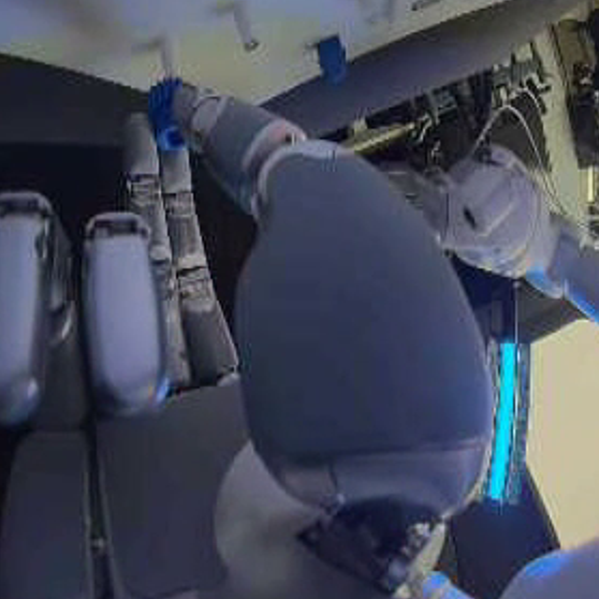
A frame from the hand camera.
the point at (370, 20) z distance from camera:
16.3cm
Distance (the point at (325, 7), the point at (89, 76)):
14.0cm
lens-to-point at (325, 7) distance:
13.2cm
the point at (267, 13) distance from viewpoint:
12.0cm
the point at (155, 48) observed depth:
10.8cm
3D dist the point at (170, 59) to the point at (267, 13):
5.7cm
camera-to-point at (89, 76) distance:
10.3cm
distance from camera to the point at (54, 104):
10.9cm
